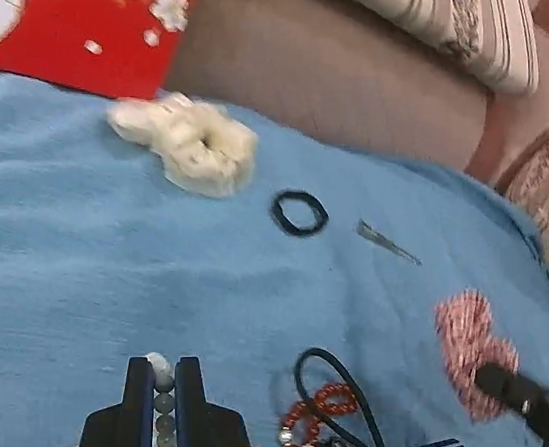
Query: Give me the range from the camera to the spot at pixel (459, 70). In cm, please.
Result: 63.4
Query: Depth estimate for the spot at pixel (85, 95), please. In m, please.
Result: 0.373
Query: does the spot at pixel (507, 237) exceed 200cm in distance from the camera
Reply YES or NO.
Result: NO
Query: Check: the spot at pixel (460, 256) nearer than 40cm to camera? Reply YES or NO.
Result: NO
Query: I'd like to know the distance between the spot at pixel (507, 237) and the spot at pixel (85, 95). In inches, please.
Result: 24.9
